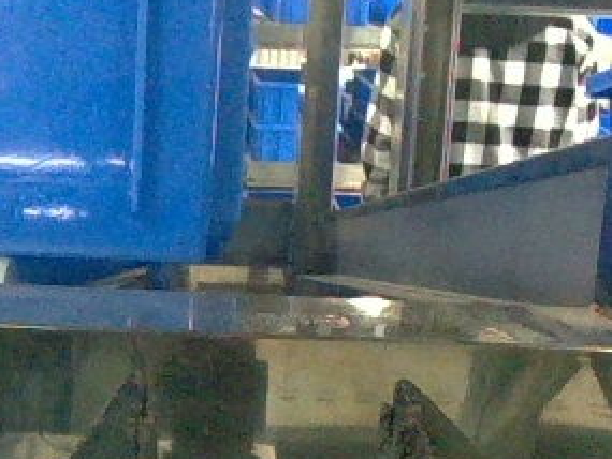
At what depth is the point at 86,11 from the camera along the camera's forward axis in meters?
0.257

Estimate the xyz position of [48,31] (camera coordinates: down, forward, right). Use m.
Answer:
(-0.061, 0.255, -0.079)

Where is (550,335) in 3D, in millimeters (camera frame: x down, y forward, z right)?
(28, 235, 63)

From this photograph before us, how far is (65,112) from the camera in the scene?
0.845 feet

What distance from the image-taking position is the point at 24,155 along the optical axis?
0.841ft

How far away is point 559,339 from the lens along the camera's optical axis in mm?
231

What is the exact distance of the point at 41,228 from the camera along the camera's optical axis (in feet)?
0.844

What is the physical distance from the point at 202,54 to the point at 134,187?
0.047 metres

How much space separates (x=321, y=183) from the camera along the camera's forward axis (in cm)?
94.3

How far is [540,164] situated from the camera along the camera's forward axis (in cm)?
35.2

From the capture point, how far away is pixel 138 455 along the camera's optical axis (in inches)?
3.17

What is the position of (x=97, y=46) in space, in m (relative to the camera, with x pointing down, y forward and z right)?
(-0.056, 0.258, -0.064)

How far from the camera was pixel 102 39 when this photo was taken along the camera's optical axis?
10.14 inches
